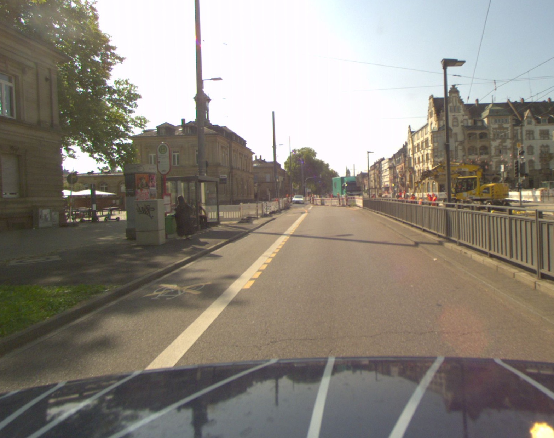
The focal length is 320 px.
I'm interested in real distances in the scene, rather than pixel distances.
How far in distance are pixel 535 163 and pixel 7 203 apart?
8622 centimetres

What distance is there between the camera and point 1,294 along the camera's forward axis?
6.81 m

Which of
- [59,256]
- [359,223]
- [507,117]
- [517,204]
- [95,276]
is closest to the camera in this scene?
[95,276]

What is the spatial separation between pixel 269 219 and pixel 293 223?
354 centimetres

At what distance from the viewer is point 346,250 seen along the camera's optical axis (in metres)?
9.05

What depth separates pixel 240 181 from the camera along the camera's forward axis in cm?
5550

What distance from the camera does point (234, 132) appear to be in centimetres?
5290

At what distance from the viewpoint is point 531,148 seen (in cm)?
6396

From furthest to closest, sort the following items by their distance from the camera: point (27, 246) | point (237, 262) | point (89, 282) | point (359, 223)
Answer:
point (359, 223), point (27, 246), point (237, 262), point (89, 282)

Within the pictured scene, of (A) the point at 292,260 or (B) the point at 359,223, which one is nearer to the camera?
(A) the point at 292,260

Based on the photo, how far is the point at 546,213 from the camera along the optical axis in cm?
1775

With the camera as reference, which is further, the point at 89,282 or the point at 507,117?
the point at 507,117

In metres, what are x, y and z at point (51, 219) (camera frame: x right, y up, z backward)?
(-11.53, 0.09, -19.51)

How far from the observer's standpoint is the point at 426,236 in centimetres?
926

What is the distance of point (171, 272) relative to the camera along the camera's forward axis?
7925 mm

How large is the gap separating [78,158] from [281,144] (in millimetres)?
23034

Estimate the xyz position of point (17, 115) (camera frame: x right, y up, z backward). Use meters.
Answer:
(-12.53, 5.25, -18.28)

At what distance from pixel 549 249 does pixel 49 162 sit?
22.7m

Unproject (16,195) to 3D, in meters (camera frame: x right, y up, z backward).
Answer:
(-12.52, 1.25, -18.54)

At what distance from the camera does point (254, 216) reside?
24315 millimetres

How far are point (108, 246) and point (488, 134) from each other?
251ft

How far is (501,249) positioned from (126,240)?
12214 millimetres
